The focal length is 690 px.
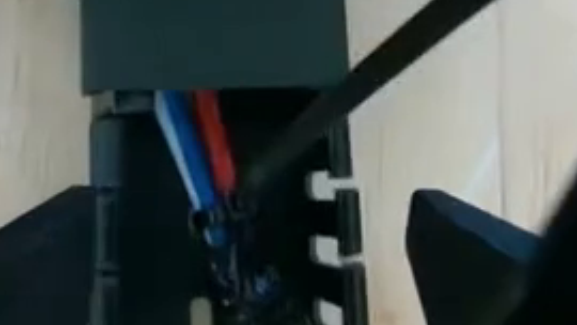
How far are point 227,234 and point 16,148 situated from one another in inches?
2.28

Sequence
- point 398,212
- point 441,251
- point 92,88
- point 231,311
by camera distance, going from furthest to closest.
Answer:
point 398,212, point 231,311, point 92,88, point 441,251

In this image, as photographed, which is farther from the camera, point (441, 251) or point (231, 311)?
point (231, 311)

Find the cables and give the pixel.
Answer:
(199,152)

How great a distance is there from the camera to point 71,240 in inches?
3.41

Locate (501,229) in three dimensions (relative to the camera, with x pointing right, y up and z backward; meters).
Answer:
(0.027, -0.008, -0.095)

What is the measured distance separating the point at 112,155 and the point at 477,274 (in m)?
0.069

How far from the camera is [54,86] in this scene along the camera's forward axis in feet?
0.543

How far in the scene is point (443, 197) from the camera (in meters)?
0.108

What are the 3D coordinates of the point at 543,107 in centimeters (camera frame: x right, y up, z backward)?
(6.8, 1.5, -19.8)

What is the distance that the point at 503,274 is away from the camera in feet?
0.279

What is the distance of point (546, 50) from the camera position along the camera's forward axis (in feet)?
0.652

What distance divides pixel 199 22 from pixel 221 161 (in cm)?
3.3

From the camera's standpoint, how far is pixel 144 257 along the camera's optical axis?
15.3 centimetres

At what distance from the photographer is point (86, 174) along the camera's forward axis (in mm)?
167

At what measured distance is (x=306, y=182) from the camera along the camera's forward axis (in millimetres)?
151

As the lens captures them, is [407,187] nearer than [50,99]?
No

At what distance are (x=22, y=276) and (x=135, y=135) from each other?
0.080 m
